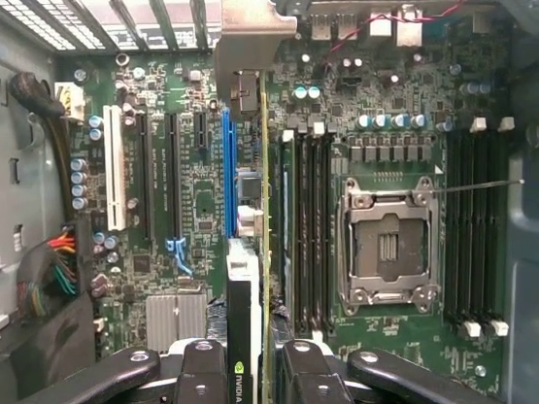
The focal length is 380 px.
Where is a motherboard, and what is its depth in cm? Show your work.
Pixel: (387, 258)
Edges: (92, 224), (505, 203)
Size in pixels = sqrt((505 - 92)^2 + (224 - 203)^2) = 414 px
True size ≈ 30.5 cm
Distance = focal length * true size / size in pixels = 380 * 30.5 / 414 = 28.0 cm
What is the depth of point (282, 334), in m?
0.126
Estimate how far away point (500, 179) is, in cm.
28.1
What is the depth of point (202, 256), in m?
0.281
